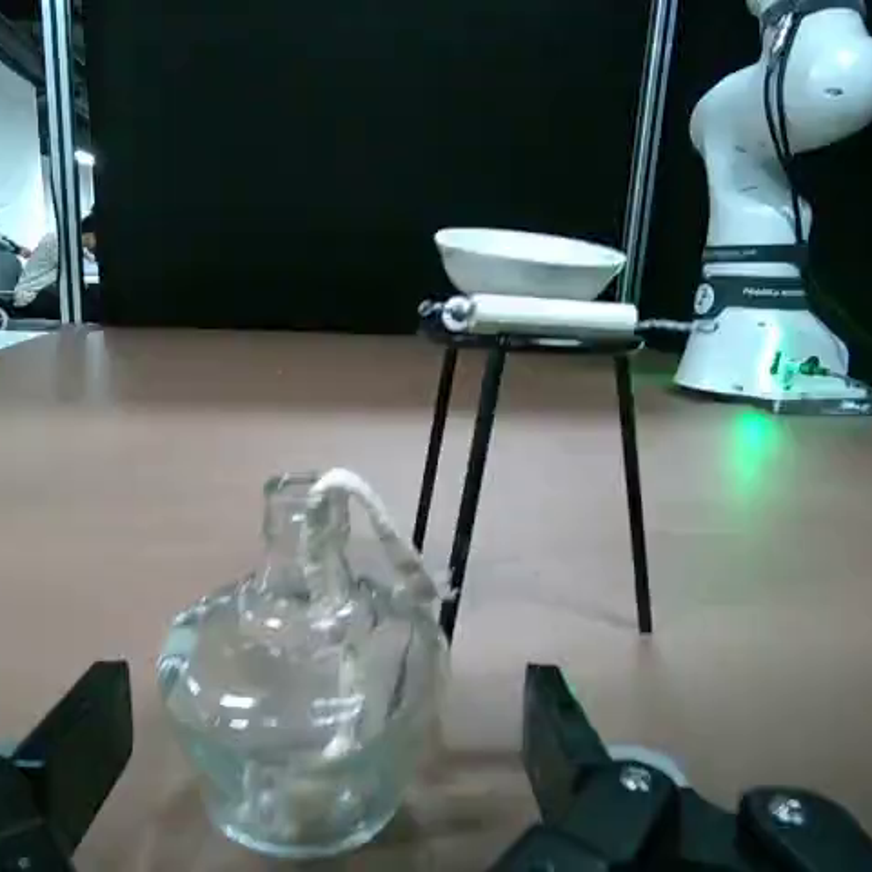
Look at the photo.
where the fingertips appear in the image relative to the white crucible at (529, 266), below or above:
below
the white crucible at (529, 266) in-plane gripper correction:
right: 5.7 centimetres, up: 9.8 centimetres
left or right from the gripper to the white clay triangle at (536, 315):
right
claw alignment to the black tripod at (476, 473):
right: 4.3 centimetres, up: 3.1 centimetres
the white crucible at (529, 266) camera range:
22.0 centimetres
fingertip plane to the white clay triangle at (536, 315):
7.8 centimetres
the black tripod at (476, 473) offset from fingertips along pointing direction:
8.4 centimetres
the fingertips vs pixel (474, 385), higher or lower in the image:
lower
